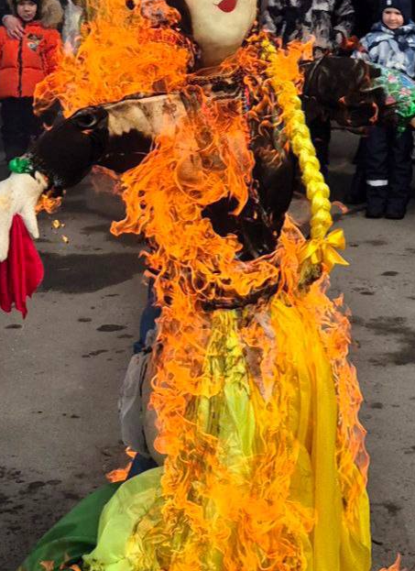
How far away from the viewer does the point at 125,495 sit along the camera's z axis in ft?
12.9

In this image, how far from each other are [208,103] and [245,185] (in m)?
0.24

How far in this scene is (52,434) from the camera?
568 cm

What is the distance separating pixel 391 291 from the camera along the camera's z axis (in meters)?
7.81

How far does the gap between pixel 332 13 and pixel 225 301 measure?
20.0 ft

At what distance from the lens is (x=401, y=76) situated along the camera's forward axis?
4127 millimetres

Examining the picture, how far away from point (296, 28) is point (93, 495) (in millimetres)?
5930

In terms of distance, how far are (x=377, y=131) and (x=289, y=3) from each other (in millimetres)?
1142

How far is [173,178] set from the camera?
150 inches

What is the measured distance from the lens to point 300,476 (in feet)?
12.7

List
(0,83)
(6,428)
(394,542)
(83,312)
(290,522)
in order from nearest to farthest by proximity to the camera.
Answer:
(290,522) < (394,542) < (6,428) < (83,312) < (0,83)

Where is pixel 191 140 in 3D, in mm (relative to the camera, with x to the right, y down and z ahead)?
(-43, -377, 3812)

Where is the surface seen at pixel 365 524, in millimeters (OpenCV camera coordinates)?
(426, 644, 4026)

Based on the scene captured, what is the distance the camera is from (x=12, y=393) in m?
6.16

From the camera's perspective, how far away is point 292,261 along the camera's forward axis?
3947 millimetres

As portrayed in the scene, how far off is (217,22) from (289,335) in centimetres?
85

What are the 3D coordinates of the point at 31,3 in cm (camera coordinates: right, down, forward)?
(-115, -184, 950)

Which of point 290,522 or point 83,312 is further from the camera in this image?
point 83,312

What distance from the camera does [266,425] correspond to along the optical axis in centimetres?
381

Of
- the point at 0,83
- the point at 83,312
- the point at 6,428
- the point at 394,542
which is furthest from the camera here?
the point at 0,83

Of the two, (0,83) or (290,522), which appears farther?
(0,83)

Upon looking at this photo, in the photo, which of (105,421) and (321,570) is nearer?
(321,570)

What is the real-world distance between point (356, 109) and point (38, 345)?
311 cm
